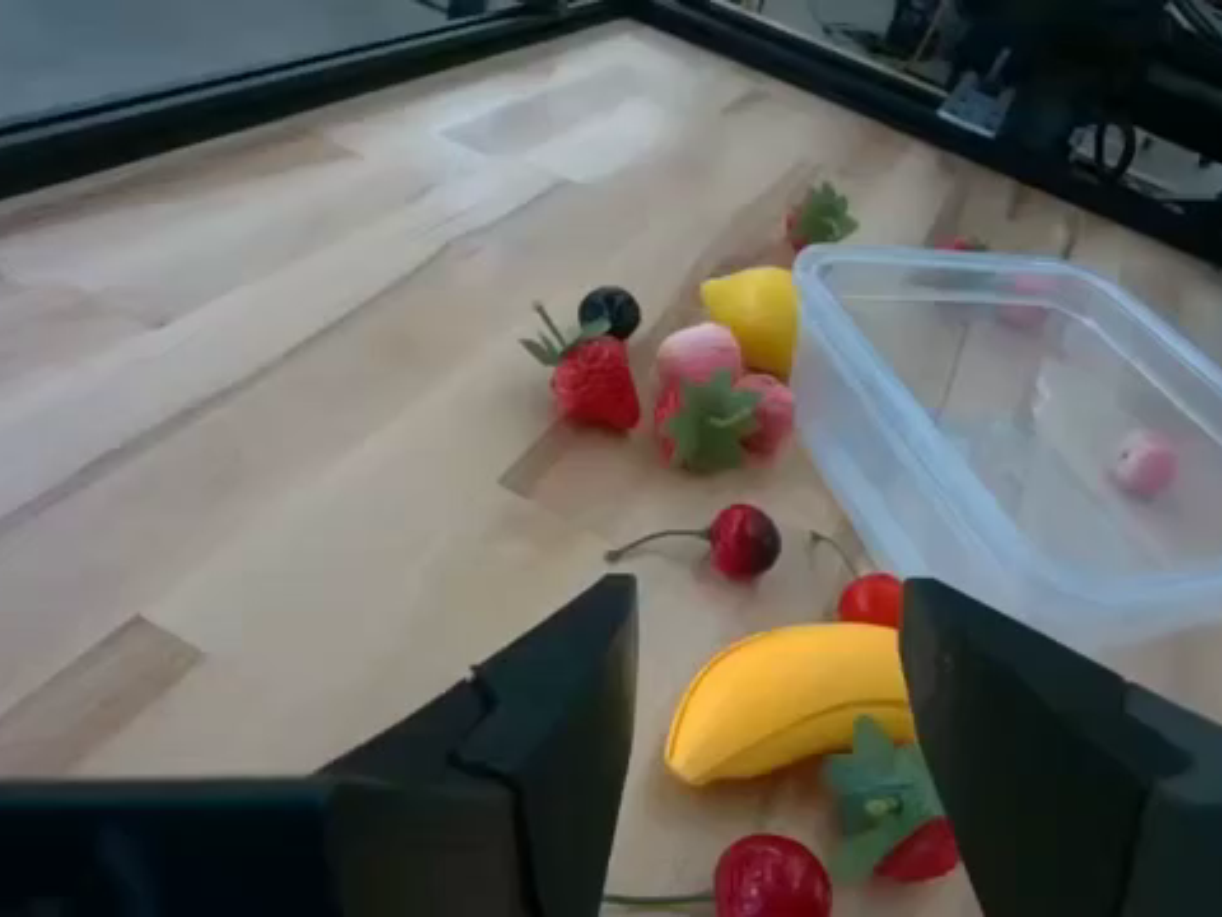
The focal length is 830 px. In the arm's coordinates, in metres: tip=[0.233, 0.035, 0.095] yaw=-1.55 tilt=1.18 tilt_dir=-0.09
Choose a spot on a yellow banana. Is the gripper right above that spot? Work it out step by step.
Yellow banana: pixel (793, 694)
Going straight down, the gripper lands at: (630, 889)
Offset right in the image: about 0.035 m
Offset up in the image: about 0.042 m
Image right, in the arm's axes = (cos(yaw), sin(yaw)) = (cos(-1.55), sin(-1.55)) = (0.021, -1.000)
Image up, in the arm's axes = (-sin(yaw), cos(yaw)) = (1.000, 0.021)
Move = offset right * image right + offset up * image up = 0.035 * (0.021, -1.000) + 0.042 * (1.000, 0.021) = (0.043, -0.034) m
Goal = tip + move = (0.233, 0.035) + (0.043, -0.034) = (0.276, 0.001) m
Length of the move = sqrt(0.043^2 + (-0.034)^2) = 0.055 m
Lined up (within 0.02 m)? 0.055 >= 0.02, so no
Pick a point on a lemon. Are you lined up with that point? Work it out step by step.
Lemon: pixel (759, 314)
Going straight down, the gripper lands at: (630, 889)
Offset right in the image: about 0.038 m
Offset up in the image: about 0.219 m
Image right, in the arm's axes = (cos(yaw), sin(yaw)) = (cos(-1.55), sin(-1.55)) = (0.021, -1.000)
Image up, in the arm's axes = (-sin(yaw), cos(yaw)) = (1.000, 0.021)
Move = offset right * image right + offset up * image up = 0.038 * (0.021, -1.000) + 0.219 * (1.000, 0.021) = (0.220, -0.033) m
Goal = tip + move = (0.233, 0.035) + (0.220, -0.033) = (0.453, 0.002) m
Length of the move = sqrt(0.220^2 + (-0.033)^2) = 0.222 m
Lined up (within 0.02 m)? 0.222 >= 0.02, so no
